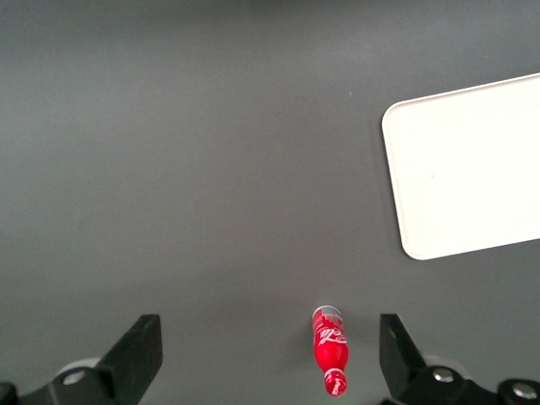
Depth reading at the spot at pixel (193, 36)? 23.4 inches
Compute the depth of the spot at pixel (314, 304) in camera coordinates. 25.9 inches
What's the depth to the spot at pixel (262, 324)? 26.5 inches
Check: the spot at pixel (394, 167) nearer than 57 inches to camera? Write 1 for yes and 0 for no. 1
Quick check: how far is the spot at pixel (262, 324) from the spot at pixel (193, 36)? 19.9 inches
